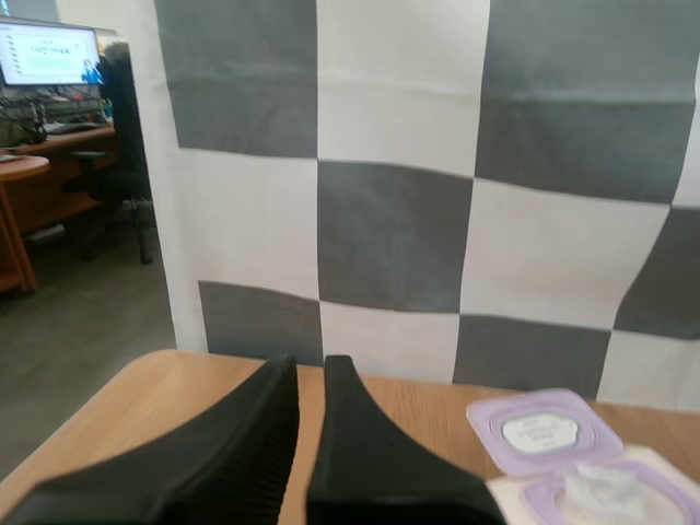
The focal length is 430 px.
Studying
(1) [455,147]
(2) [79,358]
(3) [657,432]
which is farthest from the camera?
(2) [79,358]

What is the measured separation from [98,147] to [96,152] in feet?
0.628

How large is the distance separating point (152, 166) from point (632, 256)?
486 mm

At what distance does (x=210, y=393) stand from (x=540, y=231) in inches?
15.05

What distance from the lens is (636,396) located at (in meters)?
0.448

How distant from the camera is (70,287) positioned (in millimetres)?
2221

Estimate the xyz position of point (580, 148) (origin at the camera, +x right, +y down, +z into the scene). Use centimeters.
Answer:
(18.0, -9.2, 34.1)

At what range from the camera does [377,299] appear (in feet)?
1.521

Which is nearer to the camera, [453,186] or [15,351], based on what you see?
[453,186]

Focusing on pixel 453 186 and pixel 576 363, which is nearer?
pixel 453 186

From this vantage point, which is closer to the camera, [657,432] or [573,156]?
[573,156]

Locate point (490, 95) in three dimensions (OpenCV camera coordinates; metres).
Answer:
(0.109, -0.137, 0.349)

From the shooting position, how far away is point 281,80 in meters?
0.393

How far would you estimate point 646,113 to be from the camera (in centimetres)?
31.7

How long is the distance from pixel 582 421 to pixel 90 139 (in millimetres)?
2847

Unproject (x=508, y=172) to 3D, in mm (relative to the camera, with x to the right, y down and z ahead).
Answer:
(132, -79, 373)

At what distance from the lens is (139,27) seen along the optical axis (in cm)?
40.4

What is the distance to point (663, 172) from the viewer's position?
1.081 feet

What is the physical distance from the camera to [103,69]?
2191mm

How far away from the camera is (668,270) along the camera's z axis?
0.377 metres

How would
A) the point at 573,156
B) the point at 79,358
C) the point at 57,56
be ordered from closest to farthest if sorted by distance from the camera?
the point at 573,156, the point at 79,358, the point at 57,56

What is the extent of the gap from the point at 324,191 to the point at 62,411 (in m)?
1.476

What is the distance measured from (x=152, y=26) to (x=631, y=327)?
55.2 centimetres
